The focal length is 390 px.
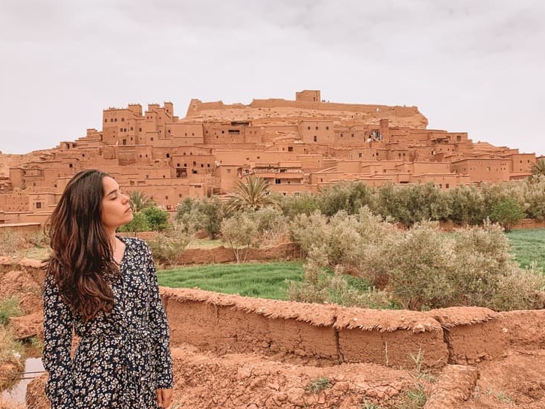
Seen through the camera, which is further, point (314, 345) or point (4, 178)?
point (4, 178)

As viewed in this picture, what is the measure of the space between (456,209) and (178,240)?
17.9 metres

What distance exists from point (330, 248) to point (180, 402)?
7.40 metres

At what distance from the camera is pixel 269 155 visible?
123 feet

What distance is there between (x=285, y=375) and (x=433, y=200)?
22.1 meters

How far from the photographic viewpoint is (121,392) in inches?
77.9

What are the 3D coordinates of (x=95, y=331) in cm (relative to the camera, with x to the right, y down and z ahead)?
(-89, 64, 196)

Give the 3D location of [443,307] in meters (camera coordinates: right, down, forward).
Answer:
(2.58, 1.55, 5.81)

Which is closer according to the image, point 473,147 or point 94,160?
point 94,160

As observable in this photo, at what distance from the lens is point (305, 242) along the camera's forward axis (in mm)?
12428

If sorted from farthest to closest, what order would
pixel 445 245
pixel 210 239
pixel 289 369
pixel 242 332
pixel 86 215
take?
pixel 210 239, pixel 445 245, pixel 242 332, pixel 289 369, pixel 86 215

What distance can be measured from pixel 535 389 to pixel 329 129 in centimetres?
4715

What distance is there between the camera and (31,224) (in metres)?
21.6

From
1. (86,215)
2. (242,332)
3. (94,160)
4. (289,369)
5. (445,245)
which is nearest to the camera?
(86,215)

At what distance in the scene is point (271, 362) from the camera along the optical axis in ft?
14.2

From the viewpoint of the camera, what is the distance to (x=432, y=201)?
23.6m

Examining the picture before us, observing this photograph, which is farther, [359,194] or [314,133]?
[314,133]

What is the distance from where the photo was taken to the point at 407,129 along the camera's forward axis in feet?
172

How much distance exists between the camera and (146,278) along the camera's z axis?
2170 mm

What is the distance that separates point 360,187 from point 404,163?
1203 cm

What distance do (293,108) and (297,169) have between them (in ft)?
121

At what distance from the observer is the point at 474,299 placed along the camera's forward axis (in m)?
5.48

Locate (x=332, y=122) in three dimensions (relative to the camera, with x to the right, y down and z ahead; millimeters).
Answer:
(7669, -10370, 49445)
